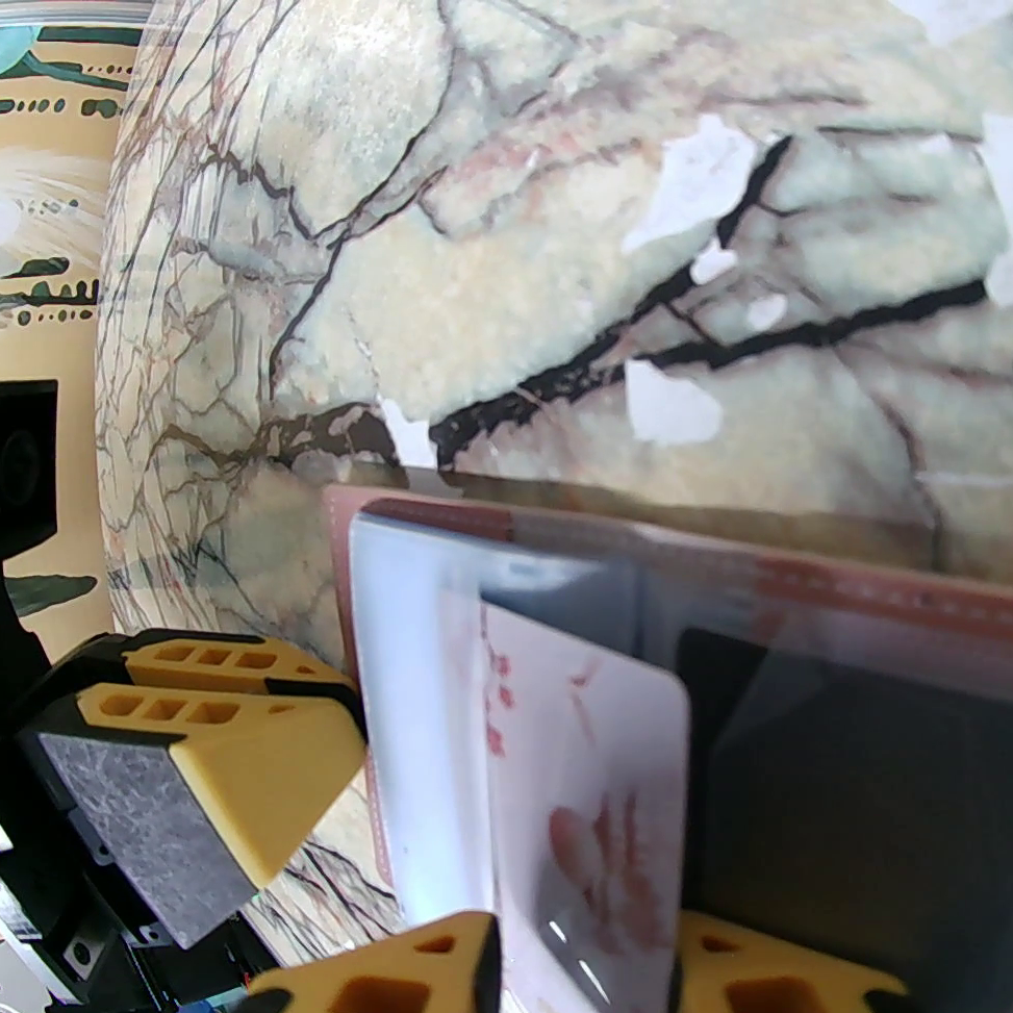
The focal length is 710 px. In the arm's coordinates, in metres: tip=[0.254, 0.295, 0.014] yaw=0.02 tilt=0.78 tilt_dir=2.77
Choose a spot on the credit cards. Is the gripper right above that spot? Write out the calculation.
Credit cards: at (592, 761)
Going straight down, the gripper lands at: (601, 886)
Error right in the picture ≈ -0.003 m
Error up in the picture ≈ 0.020 m
Picture right, in the arm's axes = (cos(yaw), sin(yaw)) = (cos(0.02), sin(0.02)) = (1.000, 0.020)
Picture up, in the arm's axes = (-sin(yaw), cos(yaw)) = (-0.020, 1.000)
Move = error right * picture right + error up * picture up = -0.003 * (1.000, 0.020) + 0.020 * (-0.020, 1.000) = (-0.003, 0.020) m
New position = tip + move = (0.254, 0.295) + (-0.003, 0.020) = (0.251, 0.315) m
Length of the move = sqrt((-0.003)^2 + 0.020^2) = 0.02022 m
Lined up (within 0.02 m)? 0.02022 >= 0.02, so no
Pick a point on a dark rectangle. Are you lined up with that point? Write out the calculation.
Dark rectangle: at (900, 792)
Going straight down, the gripper lands at: (601, 886)
Error right in the picture ≈ 0.036 m
Error up in the picture ≈ 0.026 m
Picture right, in the arm's axes = (cos(yaw), sin(yaw)) = (cos(0.02), sin(0.02)) = (1.000, 0.020)
Picture up, in the arm's axes = (-sin(yaw), cos(yaw)) = (-0.020, 1.000)
Move = error right * picture right + error up * picture up = 0.036 * (1.000, 0.020) + 0.026 * (-0.020, 1.000) = (0.035, 0.027) m
New position = tip + move = (0.254, 0.295) + (0.035, 0.027) = (0.289, 0.322) m
Length of the move = sqrt(0.035^2 + 0.027^2) = 0.044 m
Lined up (within 0.02 m)? 0.044 >= 0.02, so no
